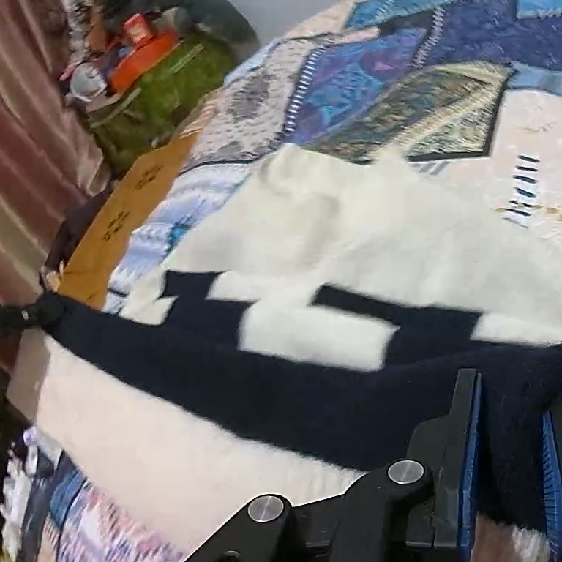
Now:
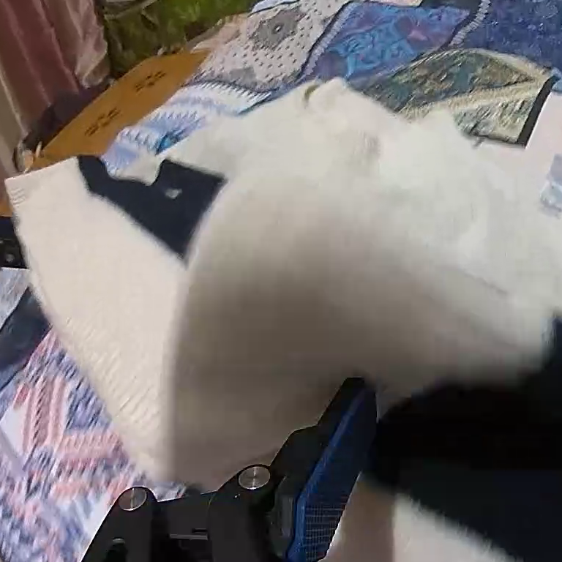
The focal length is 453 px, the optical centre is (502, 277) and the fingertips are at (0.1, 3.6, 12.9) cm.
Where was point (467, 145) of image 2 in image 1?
[424, 177]
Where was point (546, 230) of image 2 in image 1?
[516, 237]
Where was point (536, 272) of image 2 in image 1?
[509, 282]
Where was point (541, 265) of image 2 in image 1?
[514, 274]
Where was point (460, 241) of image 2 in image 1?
[431, 276]
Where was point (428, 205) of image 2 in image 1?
[395, 249]
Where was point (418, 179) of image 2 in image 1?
[381, 226]
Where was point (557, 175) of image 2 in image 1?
[523, 174]
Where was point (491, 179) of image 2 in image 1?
[451, 204]
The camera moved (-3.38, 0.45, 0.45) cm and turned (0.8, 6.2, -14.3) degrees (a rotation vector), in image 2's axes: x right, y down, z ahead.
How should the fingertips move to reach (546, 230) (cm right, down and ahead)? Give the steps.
Match in image 1: (516, 237)
Lens distortion: small
Without the rotation = (516, 237) rotated by (-0.8, -6.2, 14.3) degrees = (476, 242)
Parallax in x = 476 - 546 = -70 px
Pixels from centre = 476 - 502 = -26 px
Depth = (focal length * move right - pixels from centre * move ahead) / parallax = (453 * (-3.38) - (-26) * 0.45) / (-70) = (-1531.14 - (-11.7)) / (-70) = -1519.44 / (-70) = 21.7 cm
Right of the camera = (x - centre x) * depth / focal length = (546 - 502) * 21.7 / 453 = 2.1 cm
Down from the camera = (y - centre y) * depth / focal length = (230 - 277) * 21.7 / 453 = -2.3 cm
Offset = (right, down, depth) - fingertips = (2.1, -2.3, 21.7) - (0.1, 3.6, 12.9) = (2.0, -5.9, 8.8) cm
Between the fingers? no
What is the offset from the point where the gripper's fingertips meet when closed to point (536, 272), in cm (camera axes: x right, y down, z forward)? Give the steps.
Match in image 1: (509, 282)
Lens distortion: small
Without the rotation = (509, 282) rotated by (-0.8, -6.2, 14.3) degrees = (458, 284)
Parallax in x = 458 - 536 = -78 px
Pixels from centre = 458 - 502 = -44 px
Depth = (focal length * move right - pixels from centre * move ahead) / parallax = (453 * (-3.38) - (-44) * 0.45) / (-78) = (-1531.14 - (-19.8)) / (-78) = -1511.34 / (-78) = 19.4 cm
Right of the camera = (x - centre x) * depth / focal length = (536 - 502) * 19.4 / 453 = 1.5 cm
Down from the camera = (y - centre y) * depth / focal length = (272 - 277) * 19.4 / 453 = -0.2 cm
Offset = (right, down, depth) - fingertips = (1.5, -0.2, 19.4) - (0.1, 3.6, 12.9) = (1.4, -3.8, 6.5) cm
Between the fingers? no
